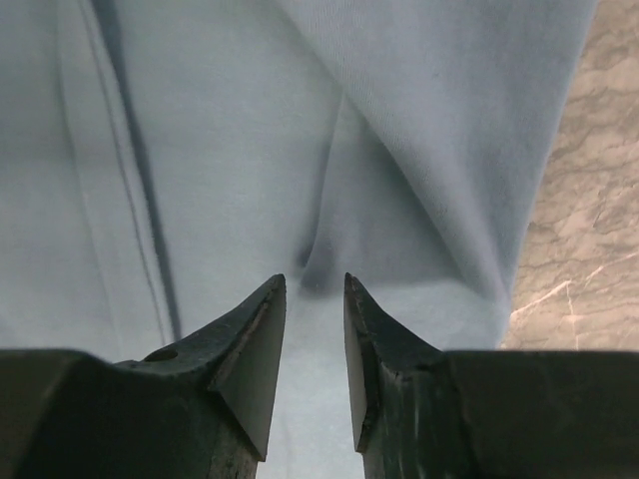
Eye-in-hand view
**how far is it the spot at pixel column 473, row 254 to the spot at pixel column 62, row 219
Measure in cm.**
Roughly 16.5 cm

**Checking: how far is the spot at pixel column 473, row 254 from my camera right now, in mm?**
Roughly 159 mm

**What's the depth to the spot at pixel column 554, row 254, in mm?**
Roughly 167 mm

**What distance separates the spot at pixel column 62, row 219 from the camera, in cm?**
Roughly 15.4 cm

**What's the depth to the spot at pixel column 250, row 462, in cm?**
Roughly 8.8 cm

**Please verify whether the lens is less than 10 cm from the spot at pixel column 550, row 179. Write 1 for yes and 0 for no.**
0

